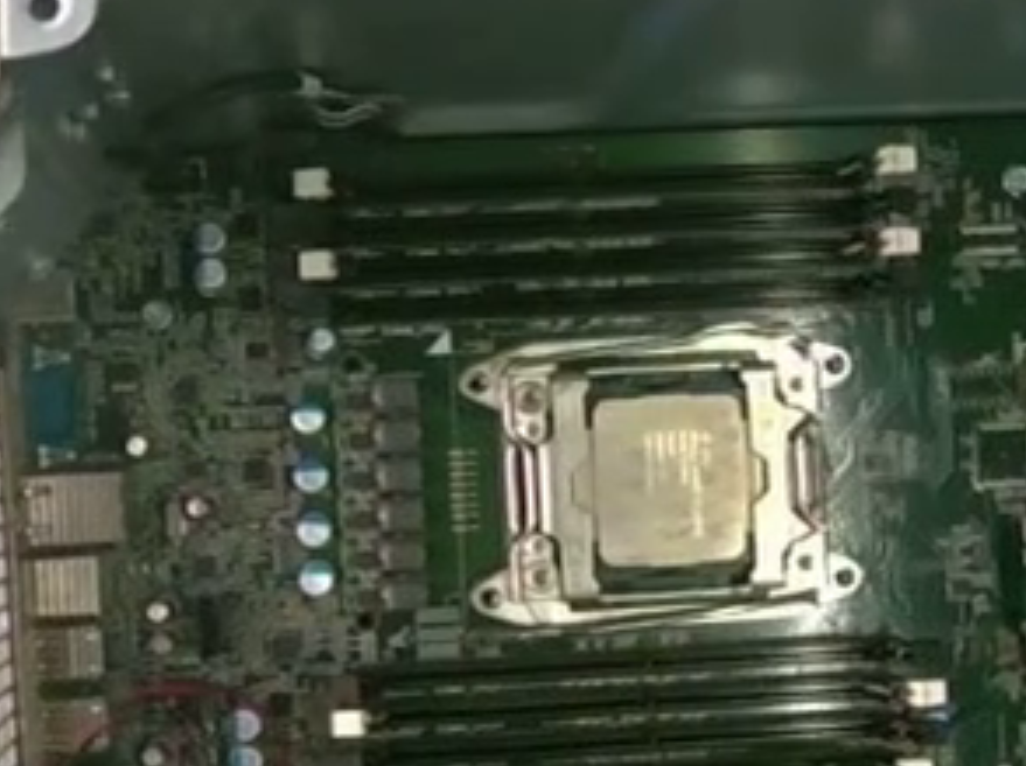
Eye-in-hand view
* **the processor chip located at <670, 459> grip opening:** 0.041m
